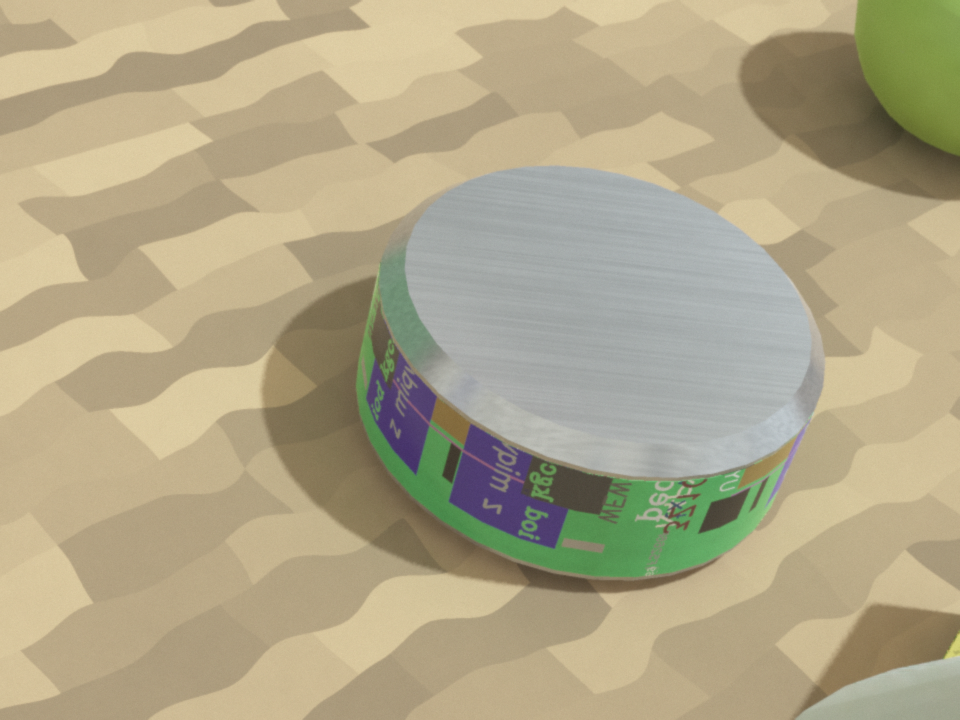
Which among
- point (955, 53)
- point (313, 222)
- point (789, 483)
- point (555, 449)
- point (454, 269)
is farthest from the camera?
point (955, 53)

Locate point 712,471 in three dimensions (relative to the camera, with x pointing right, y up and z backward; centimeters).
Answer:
(4.0, -1.9, -30.8)

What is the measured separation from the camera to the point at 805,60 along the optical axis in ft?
1.57

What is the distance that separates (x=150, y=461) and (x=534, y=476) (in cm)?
7.2

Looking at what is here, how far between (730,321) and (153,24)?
17.2 centimetres

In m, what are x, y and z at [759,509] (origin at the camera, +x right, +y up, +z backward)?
(0.051, -0.027, -0.331)

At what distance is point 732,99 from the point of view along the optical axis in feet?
1.50

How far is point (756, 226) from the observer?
0.42 m

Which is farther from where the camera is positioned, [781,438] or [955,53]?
[955,53]

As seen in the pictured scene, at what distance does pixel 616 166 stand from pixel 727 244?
3.11 inches

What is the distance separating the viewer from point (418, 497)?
0.33 meters

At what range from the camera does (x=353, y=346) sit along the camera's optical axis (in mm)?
359

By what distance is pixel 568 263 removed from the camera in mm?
336

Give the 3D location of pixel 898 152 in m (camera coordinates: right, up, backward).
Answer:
(0.106, 0.052, -0.454)

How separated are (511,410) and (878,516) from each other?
9.1 centimetres

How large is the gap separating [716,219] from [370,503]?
0.295 feet

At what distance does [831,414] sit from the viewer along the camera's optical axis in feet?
1.23

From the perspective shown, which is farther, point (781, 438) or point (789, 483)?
point (789, 483)

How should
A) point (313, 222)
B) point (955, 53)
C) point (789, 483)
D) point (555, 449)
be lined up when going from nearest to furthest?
1. point (555, 449)
2. point (789, 483)
3. point (313, 222)
4. point (955, 53)

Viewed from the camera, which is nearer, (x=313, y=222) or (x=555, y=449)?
(x=555, y=449)

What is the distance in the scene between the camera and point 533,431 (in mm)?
303

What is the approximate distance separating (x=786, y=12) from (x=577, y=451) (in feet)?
0.76

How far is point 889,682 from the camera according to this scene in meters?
0.16
